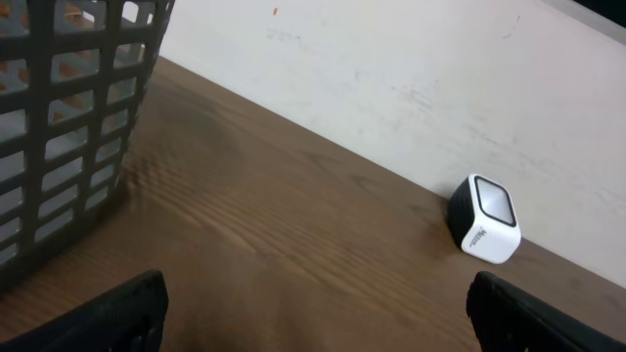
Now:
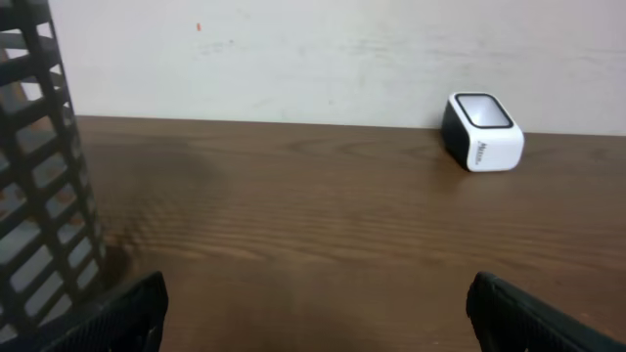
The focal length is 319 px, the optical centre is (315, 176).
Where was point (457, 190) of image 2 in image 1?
[445, 261]
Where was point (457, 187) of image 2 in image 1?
[445, 259]
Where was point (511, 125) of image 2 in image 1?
[513, 225]
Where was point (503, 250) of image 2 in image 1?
[469, 336]
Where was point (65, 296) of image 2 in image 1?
[70, 210]
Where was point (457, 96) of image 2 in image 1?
[476, 177]
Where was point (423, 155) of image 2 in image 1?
[424, 217]
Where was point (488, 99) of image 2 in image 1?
[502, 192]
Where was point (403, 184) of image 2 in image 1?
[399, 235]
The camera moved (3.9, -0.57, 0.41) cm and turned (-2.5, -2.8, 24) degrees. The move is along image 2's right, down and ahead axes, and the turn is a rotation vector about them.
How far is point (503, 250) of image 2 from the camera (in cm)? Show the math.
In image 1: (469, 336)
Lens distortion: small
Without the rotation = (469, 336) rotated by (2.5, 2.8, -24) degrees = (536, 244)
Disparity in x = 536 - 503 = 33 px
Pixels from centre = 536 - 315 = 221 px
Depth = (focal length · move right - pixels from centre · move ahead) / disparity = (319 · 3.9 - 221 · 0.41) / 33 = (1244.1 - 90.61) / 33 = 1153.49 / 33 = 35.0 cm
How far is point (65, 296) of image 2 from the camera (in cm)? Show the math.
In image 1: (70, 210)
Lens distortion: small
Without the rotation = (70, 210) rotated by (2.5, 2.8, -24) degrees = (126, 285)
Disparity in x = 126 - 65 = 61 px
Pixels from centre = 126 - 315 = -189 px
Depth = (focal length · move right - pixels from centre · move ahead) / disparity = (319 · 3.9 - (-189) · 0.41) / 61 = (1244.1 - (-77.49)) / 61 = 1321.59 / 61 = 21.7 cm
